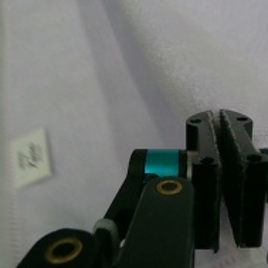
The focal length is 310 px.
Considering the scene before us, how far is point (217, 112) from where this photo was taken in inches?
5.97

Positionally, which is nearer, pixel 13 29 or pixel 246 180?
pixel 246 180

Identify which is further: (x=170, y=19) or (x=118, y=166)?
(x=170, y=19)

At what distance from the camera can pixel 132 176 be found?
0.281 feet

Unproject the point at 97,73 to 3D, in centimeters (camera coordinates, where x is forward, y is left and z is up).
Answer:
(19.5, 2.2, 3.8)

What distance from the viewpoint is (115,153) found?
0.163m

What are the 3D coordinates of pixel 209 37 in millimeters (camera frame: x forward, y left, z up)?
(184, -46, 60)

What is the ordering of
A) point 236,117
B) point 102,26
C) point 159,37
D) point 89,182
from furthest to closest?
point 102,26 > point 159,37 > point 89,182 > point 236,117

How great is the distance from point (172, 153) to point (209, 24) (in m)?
0.131

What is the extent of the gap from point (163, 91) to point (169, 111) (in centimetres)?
1.2

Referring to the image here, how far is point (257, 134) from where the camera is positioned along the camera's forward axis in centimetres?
14.3

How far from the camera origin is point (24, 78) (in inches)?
8.11

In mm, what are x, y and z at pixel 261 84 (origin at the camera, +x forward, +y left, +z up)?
(161, -70, 27)

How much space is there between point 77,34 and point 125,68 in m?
0.051

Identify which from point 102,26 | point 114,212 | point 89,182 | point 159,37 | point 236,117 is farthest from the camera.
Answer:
point 102,26

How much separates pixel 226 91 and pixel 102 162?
7.5cm

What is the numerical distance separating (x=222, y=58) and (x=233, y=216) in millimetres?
113

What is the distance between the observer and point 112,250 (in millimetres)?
66

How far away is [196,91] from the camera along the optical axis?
0.161 metres

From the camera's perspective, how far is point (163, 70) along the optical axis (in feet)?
0.564

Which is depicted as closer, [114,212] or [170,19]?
[114,212]

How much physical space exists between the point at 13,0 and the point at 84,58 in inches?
3.83

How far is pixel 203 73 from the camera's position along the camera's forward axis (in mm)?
169
